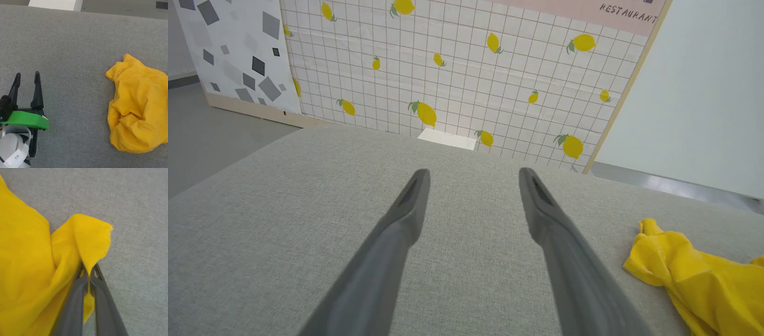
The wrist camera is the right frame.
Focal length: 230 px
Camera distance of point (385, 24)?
Around 77.0 centimeters.

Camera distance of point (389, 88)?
Around 88.1 centimeters.

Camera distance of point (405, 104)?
Around 90.6 centimeters.

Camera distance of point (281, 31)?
Around 82.1 centimeters.

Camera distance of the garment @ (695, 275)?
Around 18.1 centimeters.

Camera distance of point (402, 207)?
Around 8.5 centimeters.

